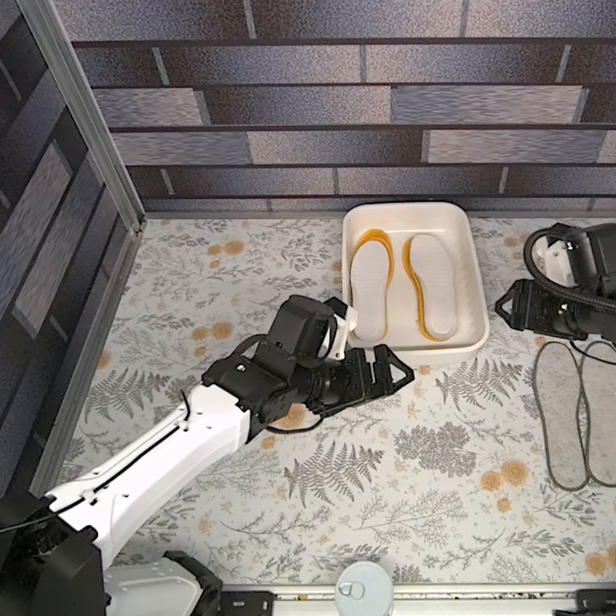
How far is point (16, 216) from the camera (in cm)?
87.7
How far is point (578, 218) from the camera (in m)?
1.24
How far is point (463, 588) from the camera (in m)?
0.79
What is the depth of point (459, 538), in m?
0.83
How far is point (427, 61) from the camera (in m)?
1.01
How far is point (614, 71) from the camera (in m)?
1.03
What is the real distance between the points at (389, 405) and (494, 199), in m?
0.55
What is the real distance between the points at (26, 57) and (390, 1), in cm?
58.5
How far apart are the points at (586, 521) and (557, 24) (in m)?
0.79
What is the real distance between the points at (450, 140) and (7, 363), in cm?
85.2
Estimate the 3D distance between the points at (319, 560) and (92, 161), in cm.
84.0
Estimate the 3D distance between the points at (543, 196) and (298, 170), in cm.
53.0
